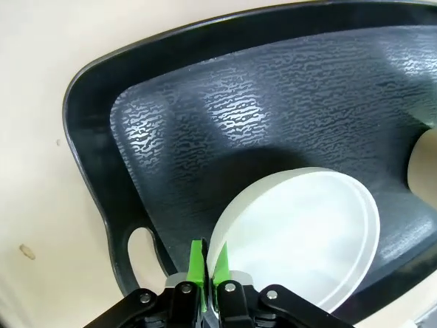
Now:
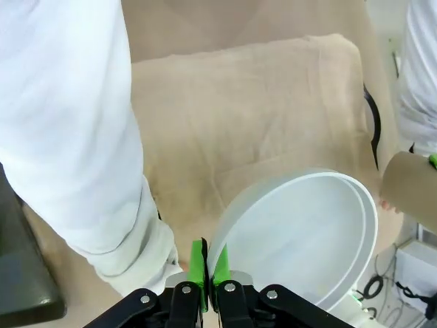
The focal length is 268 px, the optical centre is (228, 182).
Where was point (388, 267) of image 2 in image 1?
hidden
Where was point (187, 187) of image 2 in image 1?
hidden
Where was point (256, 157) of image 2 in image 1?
hidden
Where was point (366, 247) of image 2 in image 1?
moved
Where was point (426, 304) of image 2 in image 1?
out of view
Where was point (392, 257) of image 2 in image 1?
hidden
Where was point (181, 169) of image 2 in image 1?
hidden
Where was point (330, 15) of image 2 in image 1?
out of view
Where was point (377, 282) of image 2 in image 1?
hidden
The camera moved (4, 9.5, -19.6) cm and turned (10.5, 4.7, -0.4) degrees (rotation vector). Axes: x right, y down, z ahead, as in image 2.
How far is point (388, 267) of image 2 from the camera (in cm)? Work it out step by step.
Same point in image 1: hidden, so can't triangulate
Estimated depth ~ 183.6 cm
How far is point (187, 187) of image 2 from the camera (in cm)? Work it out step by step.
Same point in image 1: hidden, so can't triangulate
Estimated depth ~ 36.9 cm
